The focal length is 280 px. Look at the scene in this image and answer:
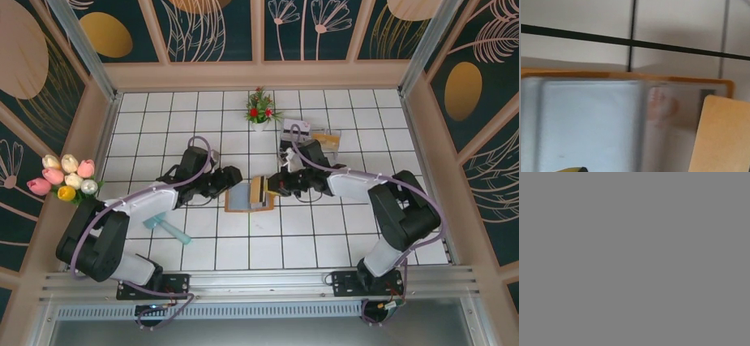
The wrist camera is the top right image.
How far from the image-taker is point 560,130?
0.438 ft

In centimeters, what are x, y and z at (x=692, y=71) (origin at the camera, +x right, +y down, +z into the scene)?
(4.4, -1.1, 20.9)

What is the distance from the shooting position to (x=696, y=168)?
0.498 feet

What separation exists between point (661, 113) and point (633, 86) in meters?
0.03

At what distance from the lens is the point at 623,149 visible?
0.522 feet

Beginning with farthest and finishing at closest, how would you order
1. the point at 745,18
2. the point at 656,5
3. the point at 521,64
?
the point at 745,18 > the point at 656,5 > the point at 521,64

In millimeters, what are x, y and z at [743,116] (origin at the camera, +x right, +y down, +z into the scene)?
(59, 16, 146)

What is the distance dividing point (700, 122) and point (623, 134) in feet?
0.15

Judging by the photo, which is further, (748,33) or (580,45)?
(748,33)

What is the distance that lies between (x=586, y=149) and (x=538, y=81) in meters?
0.04

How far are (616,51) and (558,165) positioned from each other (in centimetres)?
6.8

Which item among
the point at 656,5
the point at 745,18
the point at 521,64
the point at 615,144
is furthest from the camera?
the point at 745,18

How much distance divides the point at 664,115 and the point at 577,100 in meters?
0.06

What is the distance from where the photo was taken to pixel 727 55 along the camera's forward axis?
237 millimetres

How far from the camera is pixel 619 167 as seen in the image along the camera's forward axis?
0.16 m

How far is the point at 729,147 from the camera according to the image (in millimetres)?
148

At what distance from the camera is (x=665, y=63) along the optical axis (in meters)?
0.19

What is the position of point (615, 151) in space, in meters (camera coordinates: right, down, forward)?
(-0.011, 0.036, 0.156)

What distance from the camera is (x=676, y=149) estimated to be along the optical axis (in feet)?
0.59

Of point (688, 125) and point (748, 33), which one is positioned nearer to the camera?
point (688, 125)

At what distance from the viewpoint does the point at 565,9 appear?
14.0 cm

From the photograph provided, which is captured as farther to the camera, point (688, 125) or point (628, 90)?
point (688, 125)

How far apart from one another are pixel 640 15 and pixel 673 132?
77 mm
